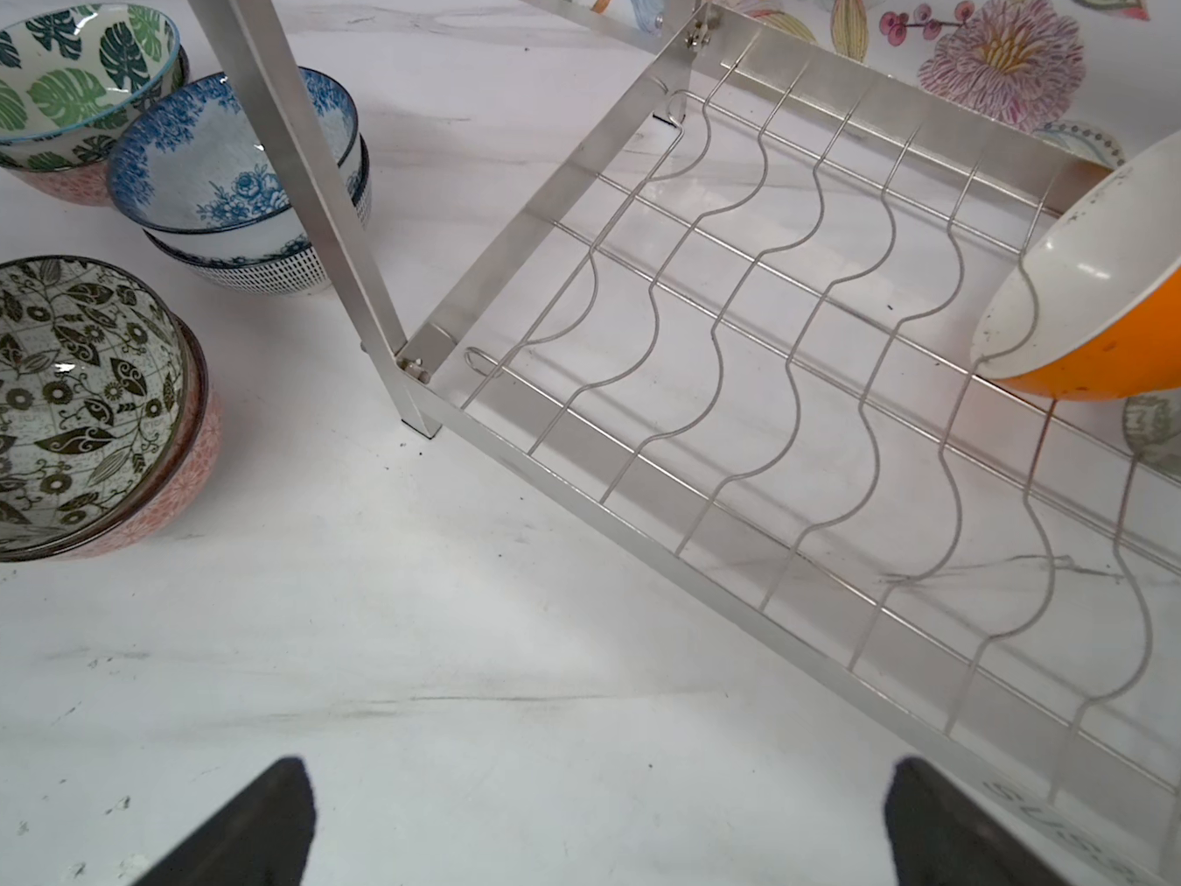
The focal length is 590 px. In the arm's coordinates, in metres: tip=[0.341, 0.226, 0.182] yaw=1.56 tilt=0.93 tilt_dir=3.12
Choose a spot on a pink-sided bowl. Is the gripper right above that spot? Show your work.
Pink-sided bowl: at (201, 451)
Going straight down, the gripper lands at: (593, 785)
Error right in the picture ~ -0.166 m
Error up in the picture ~ 0.114 m
Picture right, in the arm's axes = (cos(yaw), sin(yaw)) = (cos(1.56), sin(1.56)) = (0.011, 1.000)
Picture up, in the arm's axes = (-sin(yaw), cos(yaw)) = (-1.000, 0.011)
Move = error right * picture right + error up * picture up = -0.166 * (0.011, 1.000) + 0.114 * (-1.000, 0.011) = (-0.116, -0.165) m
Target = tip + move = (0.341, 0.226) + (-0.116, -0.165) = (0.225, 0.061) m
Distance to move = sqrt((-0.116)**2 + (-0.165)**2) = 0.202 m
Lined up (within 0.02 m)? 0.202 >= 0.02, so no
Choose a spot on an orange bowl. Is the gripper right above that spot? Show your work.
Orange bowl: at (1168, 302)
Going straight down, the gripper lands at: (593, 785)
Error right in the picture ~ 0.198 m
Error up in the picture ~ 0.143 m
Picture right, in the arm's axes = (cos(yaw), sin(yaw)) = (cos(1.56), sin(1.56)) = (0.011, 1.000)
Picture up, in the arm's axes = (-sin(yaw), cos(yaw)) = (-1.000, 0.011)
Move = error right * picture right + error up * picture up = 0.198 * (0.011, 1.000) + 0.143 * (-1.000, 0.011) = (-0.141, 0.200) m
Target = tip + move = (0.341, 0.226) + (-0.141, 0.200) = (0.200, 0.426) m
Distance to move = sqrt((-0.141)**2 + 0.200**2) = 0.245 m
Lined up (within 0.02 m)? 0.245 >= 0.02, so no
